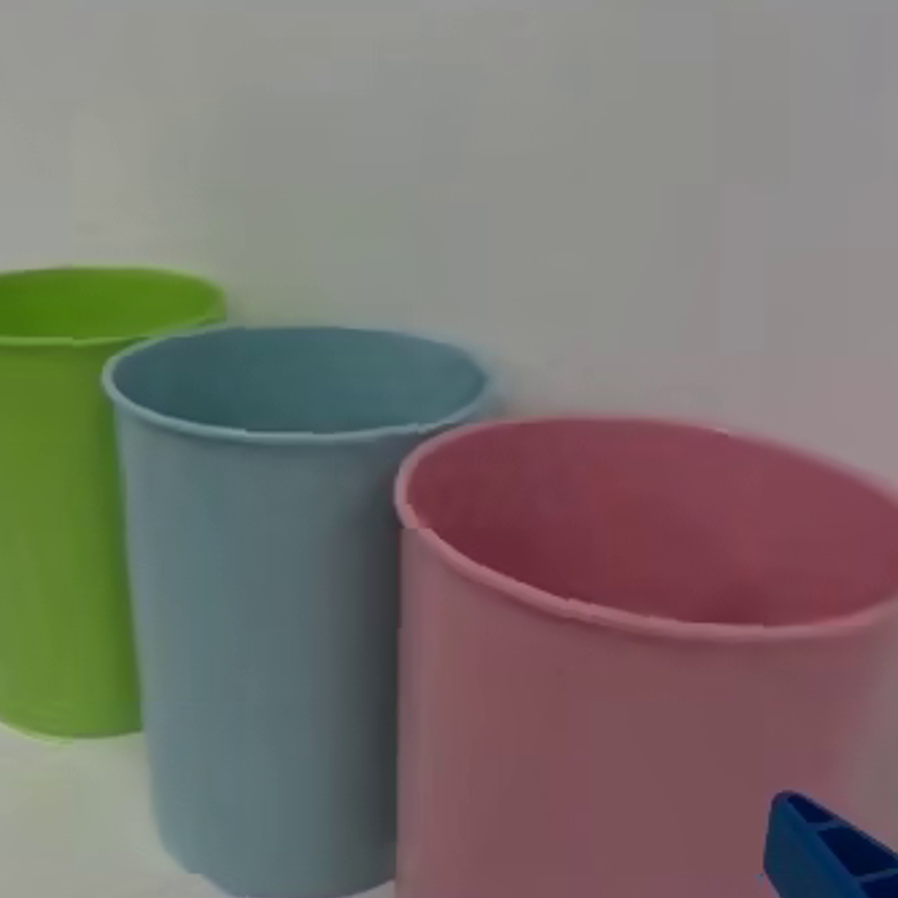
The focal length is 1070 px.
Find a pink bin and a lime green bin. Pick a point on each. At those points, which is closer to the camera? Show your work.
Pink bin: pixel (602, 686), depth ~ 27.3 cm
Lime green bin: pixel (22, 424), depth ~ 49.2 cm
Compare the depths: 27.3 < 49.2
Closer to the camera: pink bin
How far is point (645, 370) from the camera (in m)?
0.440
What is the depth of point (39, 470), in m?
0.503
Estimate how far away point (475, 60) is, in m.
0.449
